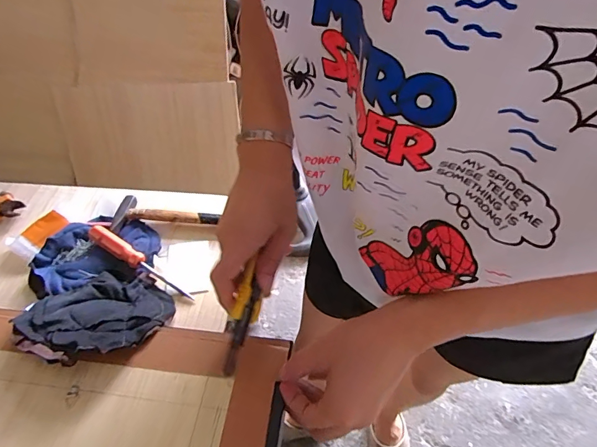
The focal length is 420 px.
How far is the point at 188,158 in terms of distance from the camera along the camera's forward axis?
109.2 cm

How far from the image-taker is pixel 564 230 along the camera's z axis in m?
0.211

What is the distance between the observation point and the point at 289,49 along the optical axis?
28.3 cm

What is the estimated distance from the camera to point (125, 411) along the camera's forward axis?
0.379 metres

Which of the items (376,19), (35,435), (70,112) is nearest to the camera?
(376,19)

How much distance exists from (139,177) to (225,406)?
2.828 ft

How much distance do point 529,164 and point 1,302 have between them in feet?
1.950

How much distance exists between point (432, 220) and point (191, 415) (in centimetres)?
27.7

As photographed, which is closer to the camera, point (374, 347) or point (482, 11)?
point (482, 11)

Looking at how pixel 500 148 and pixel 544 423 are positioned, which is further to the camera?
pixel 544 423

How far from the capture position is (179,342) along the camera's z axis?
1.396ft

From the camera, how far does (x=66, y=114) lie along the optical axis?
107.8 cm

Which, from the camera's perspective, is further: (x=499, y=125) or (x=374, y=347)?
(x=374, y=347)

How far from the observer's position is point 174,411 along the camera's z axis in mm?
378

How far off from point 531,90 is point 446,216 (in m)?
0.100

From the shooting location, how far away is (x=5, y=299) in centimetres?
52.2

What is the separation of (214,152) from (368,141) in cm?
88.3

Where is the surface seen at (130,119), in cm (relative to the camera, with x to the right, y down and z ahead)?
(-43.8, -27.1, 109.0)

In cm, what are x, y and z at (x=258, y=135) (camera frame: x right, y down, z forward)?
(-3.9, -8.3, 40.0)

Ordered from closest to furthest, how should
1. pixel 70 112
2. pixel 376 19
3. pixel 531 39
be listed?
1. pixel 531 39
2. pixel 376 19
3. pixel 70 112

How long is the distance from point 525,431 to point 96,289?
113.9cm

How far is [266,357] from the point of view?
40.8cm

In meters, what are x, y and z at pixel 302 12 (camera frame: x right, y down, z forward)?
(0.002, -0.132, 0.265)
